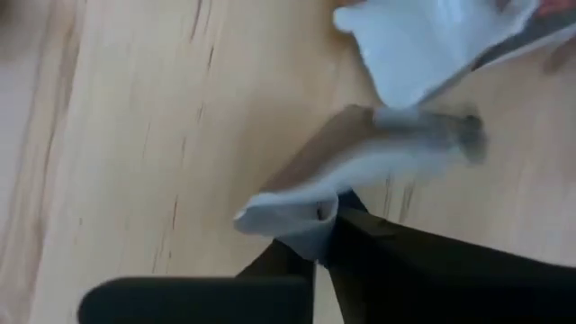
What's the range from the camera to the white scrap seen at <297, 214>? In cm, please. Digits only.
9.0
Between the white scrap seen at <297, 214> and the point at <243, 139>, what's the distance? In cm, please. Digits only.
3.4
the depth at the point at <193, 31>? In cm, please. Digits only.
9.9
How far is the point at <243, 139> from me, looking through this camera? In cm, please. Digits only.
10.5
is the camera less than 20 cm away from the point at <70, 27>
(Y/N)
Y
